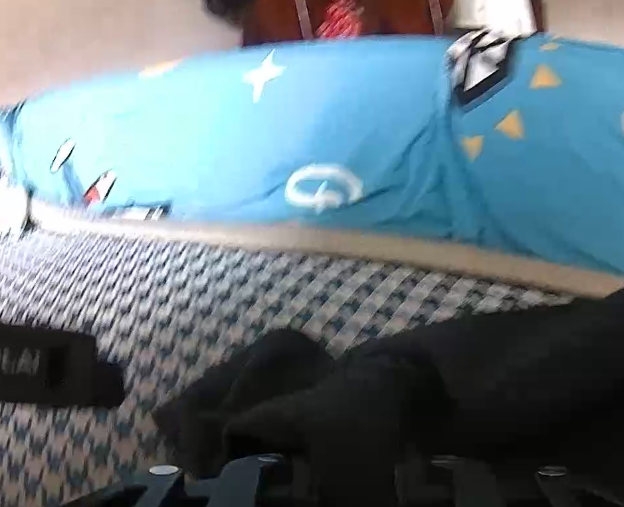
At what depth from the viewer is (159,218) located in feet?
1.72

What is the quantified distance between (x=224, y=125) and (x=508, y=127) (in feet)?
0.89

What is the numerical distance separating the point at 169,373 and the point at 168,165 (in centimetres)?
29.0

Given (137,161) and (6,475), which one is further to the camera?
(137,161)

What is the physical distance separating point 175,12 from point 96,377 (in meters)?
1.72

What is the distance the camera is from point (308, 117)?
1.416 feet

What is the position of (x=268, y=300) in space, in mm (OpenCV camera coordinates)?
(-32, 34, 362)

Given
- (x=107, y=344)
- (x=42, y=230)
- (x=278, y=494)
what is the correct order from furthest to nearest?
(x=42, y=230) > (x=107, y=344) > (x=278, y=494)

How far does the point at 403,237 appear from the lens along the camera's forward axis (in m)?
0.40

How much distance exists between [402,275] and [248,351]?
151 millimetres

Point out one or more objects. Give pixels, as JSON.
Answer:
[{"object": "black garment", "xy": [546, 382]}]

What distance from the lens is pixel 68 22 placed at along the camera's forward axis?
1177mm

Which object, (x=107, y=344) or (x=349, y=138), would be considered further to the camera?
(x=349, y=138)

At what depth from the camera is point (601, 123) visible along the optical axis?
1.008 ft

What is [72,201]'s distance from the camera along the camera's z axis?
639 millimetres

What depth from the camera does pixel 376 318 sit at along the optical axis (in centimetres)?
32.2

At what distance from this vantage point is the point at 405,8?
1448 millimetres

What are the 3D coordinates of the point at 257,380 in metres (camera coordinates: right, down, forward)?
(-0.026, 0.059, 0.225)
